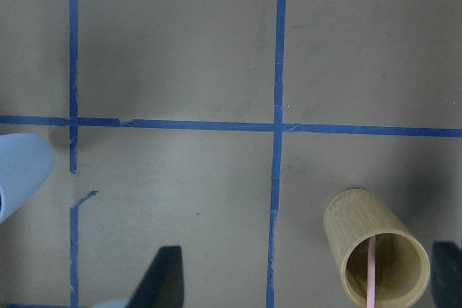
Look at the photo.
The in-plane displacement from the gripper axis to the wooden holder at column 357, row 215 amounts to 3 in right and 3 in down.
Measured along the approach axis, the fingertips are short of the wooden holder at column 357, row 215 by 10 in.
